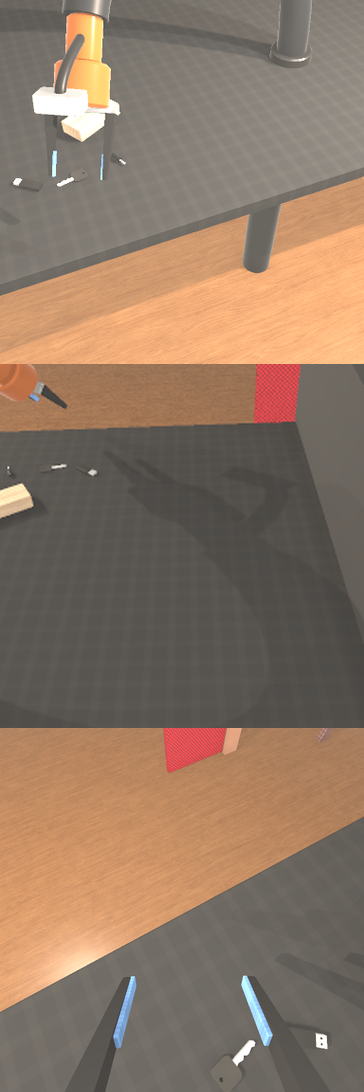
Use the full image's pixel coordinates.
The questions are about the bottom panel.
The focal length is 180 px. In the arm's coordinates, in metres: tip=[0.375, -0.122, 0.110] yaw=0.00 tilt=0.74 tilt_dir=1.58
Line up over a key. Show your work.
Key: at (230, 1068)
Going straight down, the gripper lands at: (185, 972)
Error right in the image ≈ 0.043 m
Error up in the image ≈ -0.090 m
Image right, in the arm's axes = (cos(yaw), sin(yaw)) = (cos(0.00), sin(0.00)) = (1.000, 0.000)
Image up, in the arm's axes = (-sin(yaw), cos(yaw)) = (0.000, 1.000)
Move = error right × image right + error up × image up = 0.043 × (1.000, 0.000) + (-0.090) × (0.000, 1.000) = (0.043, -0.090) m
New position = tip + move = (0.375, -0.122) + (0.043, -0.090) = (0.418, -0.212) m
Length of the move = √(0.043² + (-0.090)²) = 0.100 m
Lined up to begin with (within 0.02 m)? 0.100 ≥ 0.02, so no
